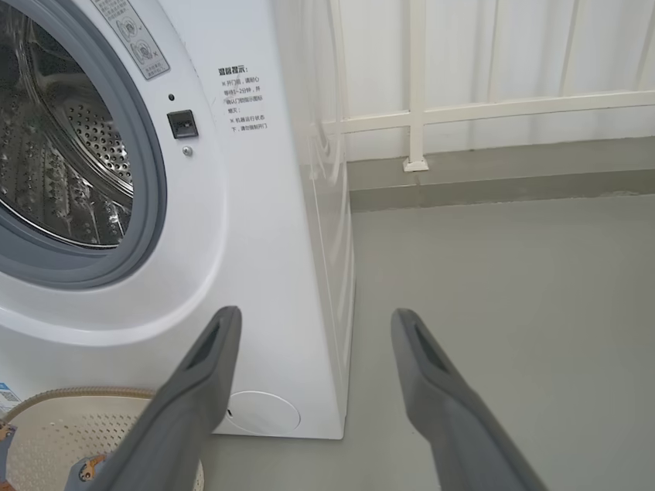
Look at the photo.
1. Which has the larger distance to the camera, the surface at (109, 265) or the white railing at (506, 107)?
the white railing at (506, 107)
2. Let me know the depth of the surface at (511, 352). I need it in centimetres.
around 62.8 cm
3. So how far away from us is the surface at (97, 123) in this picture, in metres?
around 0.636 m
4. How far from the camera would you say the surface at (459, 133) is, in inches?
around 43.3 in
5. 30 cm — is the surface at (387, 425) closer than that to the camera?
no
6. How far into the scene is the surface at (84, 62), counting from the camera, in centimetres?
around 28.4 cm
